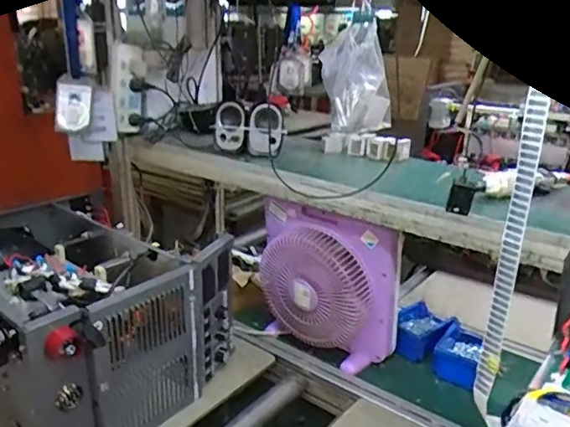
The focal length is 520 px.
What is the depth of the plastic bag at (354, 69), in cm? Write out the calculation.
Endpoints: (353, 23), (372, 130)
Physical size ~ 25.4 cm
Size in the image = sqrt((372 - 353)**2 + (130 - 23)**2) = 109 px
Distance = focal length * physical size / size in the image = 520 * 25.4 / 109 = 121.2 cm
